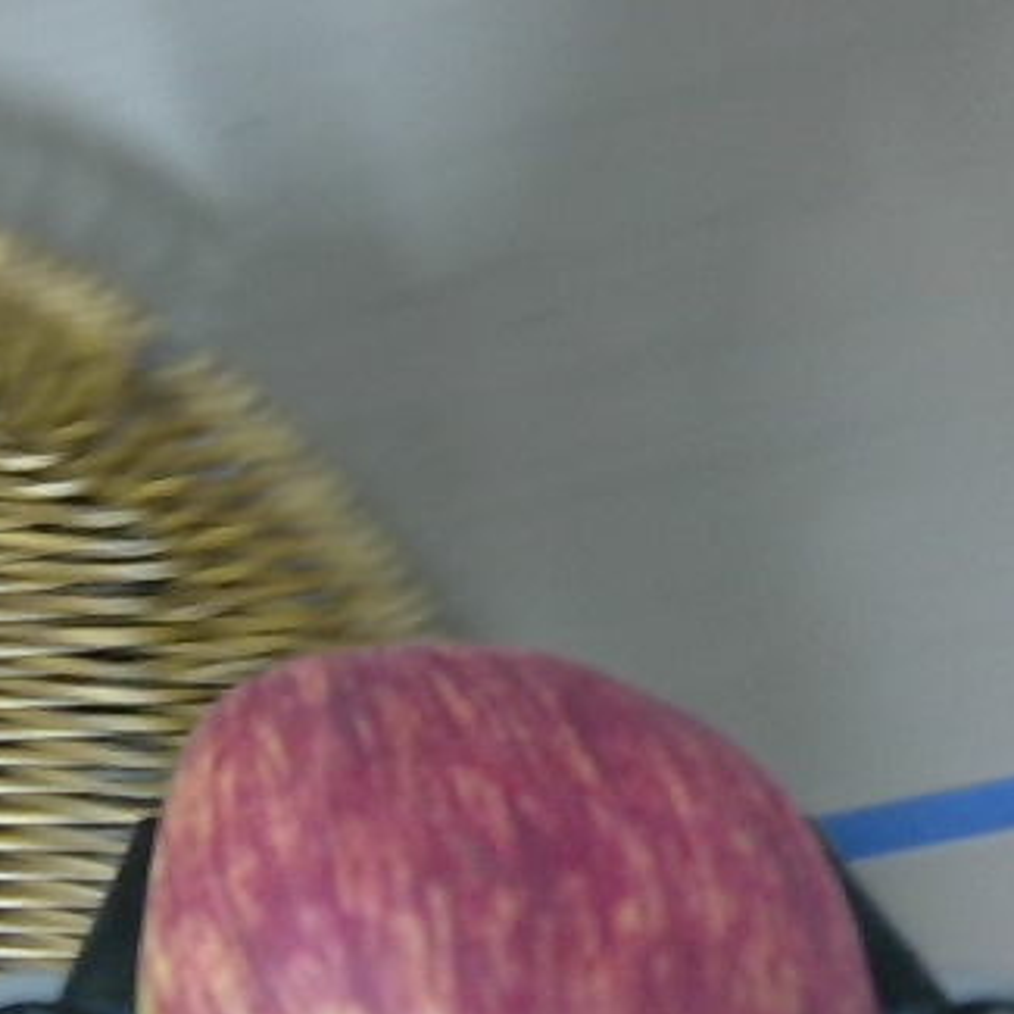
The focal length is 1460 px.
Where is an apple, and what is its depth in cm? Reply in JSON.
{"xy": [485, 918], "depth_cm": 10.2}
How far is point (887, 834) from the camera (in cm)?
26.5
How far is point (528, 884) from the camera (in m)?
0.104
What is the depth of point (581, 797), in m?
0.111
